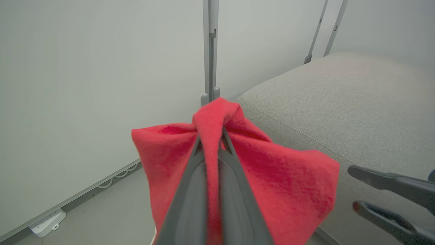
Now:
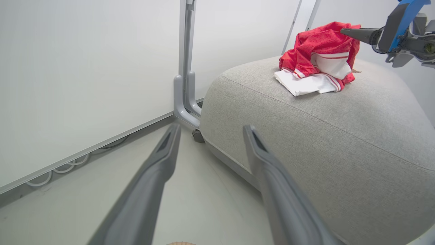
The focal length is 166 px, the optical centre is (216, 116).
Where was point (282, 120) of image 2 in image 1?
[291, 144]
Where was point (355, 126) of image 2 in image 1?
[356, 154]
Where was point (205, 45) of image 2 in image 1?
[228, 64]
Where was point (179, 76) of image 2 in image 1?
[206, 94]
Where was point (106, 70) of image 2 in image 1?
[149, 100]
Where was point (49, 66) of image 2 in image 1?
[110, 105]
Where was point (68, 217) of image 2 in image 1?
[127, 213]
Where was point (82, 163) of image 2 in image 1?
[133, 170]
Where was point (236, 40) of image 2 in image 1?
[257, 52]
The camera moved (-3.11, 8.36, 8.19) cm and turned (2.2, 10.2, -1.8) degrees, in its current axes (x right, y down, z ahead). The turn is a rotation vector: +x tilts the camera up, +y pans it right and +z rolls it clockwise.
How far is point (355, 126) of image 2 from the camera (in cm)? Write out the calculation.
Match in image 1: (356, 154)
Lens distortion: too large to triangulate
Depth ≈ 30.1 cm
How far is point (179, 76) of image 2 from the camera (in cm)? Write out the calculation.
Match in image 1: (206, 94)
Lens distortion: small
Without the rotation = (206, 94) rotated by (-2.2, -10.2, 1.8) degrees = (176, 99)
Disparity in y = 99 - 76 = 23 px
Pixels from centre = 99 - 116 = -17 px
Depth = (focal length * move down - pixels from centre * move ahead) / disparity = (166 * 8.36 - (-17) * 8.19) / 23 = (1387.76 - (-139.23)) / 23 = 1526.99 / 23 = 66.4 cm
